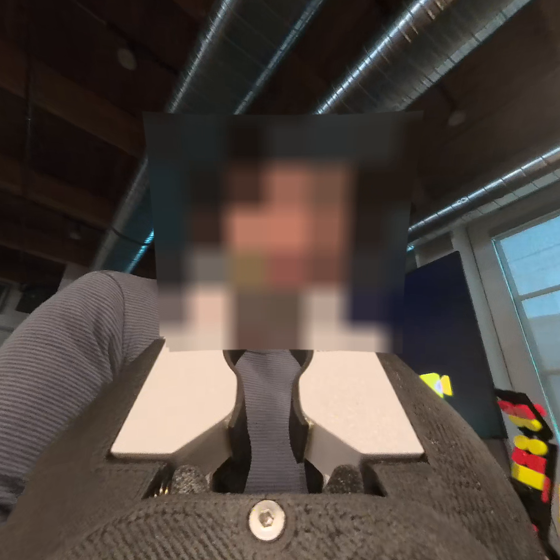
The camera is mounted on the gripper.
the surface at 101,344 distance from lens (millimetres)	272
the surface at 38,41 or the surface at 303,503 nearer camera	surface at 303,503
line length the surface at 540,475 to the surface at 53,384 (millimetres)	321
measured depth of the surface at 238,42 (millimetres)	1857
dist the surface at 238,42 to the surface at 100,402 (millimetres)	2240
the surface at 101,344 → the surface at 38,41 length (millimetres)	3143
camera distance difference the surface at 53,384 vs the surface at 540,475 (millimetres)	67
